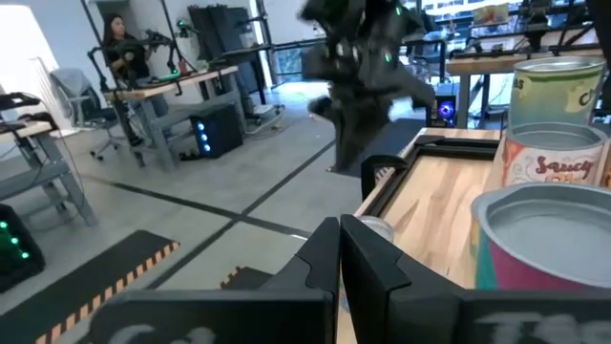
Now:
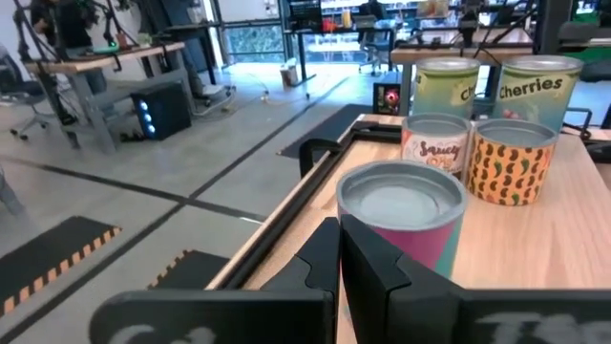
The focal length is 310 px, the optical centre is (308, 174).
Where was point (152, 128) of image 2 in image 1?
[207, 147]
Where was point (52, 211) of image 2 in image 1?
[121, 225]
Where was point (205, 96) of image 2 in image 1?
[256, 116]
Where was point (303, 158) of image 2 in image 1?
[365, 176]
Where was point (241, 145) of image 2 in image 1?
[290, 162]
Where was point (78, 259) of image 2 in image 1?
[142, 271]
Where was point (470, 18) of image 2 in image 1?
[538, 21]
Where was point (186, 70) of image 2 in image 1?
[239, 91]
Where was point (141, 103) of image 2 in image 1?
[198, 124]
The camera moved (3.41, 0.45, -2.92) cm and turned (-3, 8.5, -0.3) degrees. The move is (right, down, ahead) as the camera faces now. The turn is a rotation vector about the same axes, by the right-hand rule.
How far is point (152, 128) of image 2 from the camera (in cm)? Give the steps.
Match in image 1: (207, 147)
Lens distortion: small
With the camera's turn undone = (207, 147) rotated by (3, -8.5, 0.3) degrees = (152, 128)
Shift in x = 152 - 152 = 0 px, too small to triangulate
Depth ≈ 310.3 cm
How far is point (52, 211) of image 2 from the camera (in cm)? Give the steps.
Match in image 1: (121, 225)
Lens distortion: small
With the camera's turn undone = (121, 225) rotated by (3, -8.5, 0.3) degrees = (53, 212)
Shift in x = 53 - 52 = 1 px, too small to triangulate
Depth ≈ 217.2 cm
